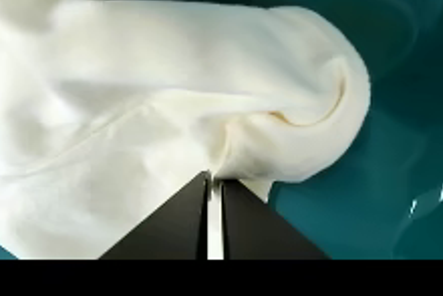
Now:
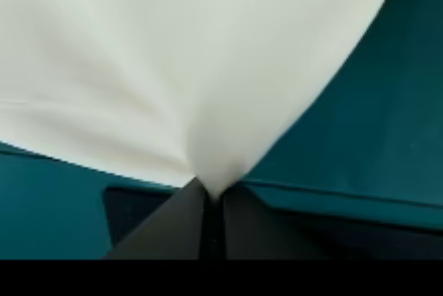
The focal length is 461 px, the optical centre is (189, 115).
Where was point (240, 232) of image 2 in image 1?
on the gripper
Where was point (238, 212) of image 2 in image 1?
on the gripper
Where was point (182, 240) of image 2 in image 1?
on the gripper
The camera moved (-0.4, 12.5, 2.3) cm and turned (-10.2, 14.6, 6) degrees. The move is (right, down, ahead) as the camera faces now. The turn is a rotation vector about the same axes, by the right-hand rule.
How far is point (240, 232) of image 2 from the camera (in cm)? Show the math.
In image 1: it moves with the camera, so can't triangulate
Estimated depth: about 12.0 cm
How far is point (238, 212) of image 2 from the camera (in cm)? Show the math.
In image 1: it moves with the camera, so can't triangulate
Estimated depth: about 13.3 cm
